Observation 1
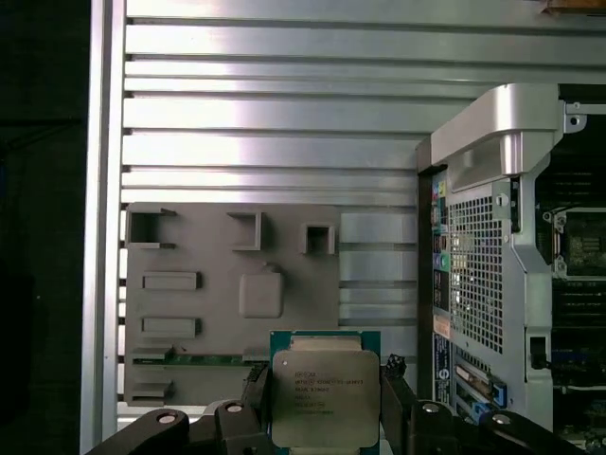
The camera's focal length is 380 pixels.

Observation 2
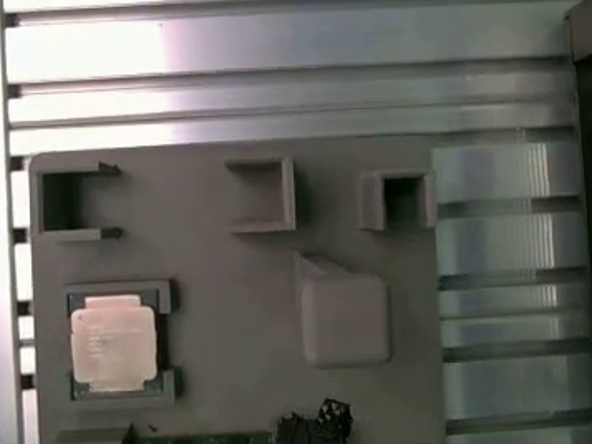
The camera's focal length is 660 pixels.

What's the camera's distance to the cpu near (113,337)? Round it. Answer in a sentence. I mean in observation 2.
That's 34 centimetres.
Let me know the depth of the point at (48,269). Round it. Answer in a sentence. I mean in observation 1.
Its depth is about 121 centimetres.
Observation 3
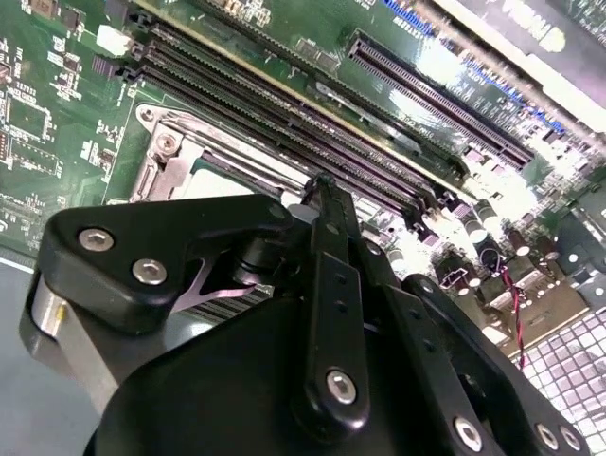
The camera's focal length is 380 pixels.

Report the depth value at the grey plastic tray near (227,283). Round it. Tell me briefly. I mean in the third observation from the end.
Roughly 39 centimetres from the viewpoint.
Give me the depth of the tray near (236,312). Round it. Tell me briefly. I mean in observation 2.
36 centimetres, roughly.
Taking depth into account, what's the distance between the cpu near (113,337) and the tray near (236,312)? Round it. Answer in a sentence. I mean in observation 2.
They're about 7 centimetres apart.
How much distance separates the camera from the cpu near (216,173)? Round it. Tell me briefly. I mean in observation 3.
17 centimetres from the camera.
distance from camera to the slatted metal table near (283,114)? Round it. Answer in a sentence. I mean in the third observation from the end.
The camera is 40 centimetres from the slatted metal table near (283,114).
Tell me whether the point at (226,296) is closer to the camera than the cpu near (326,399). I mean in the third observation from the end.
Nope
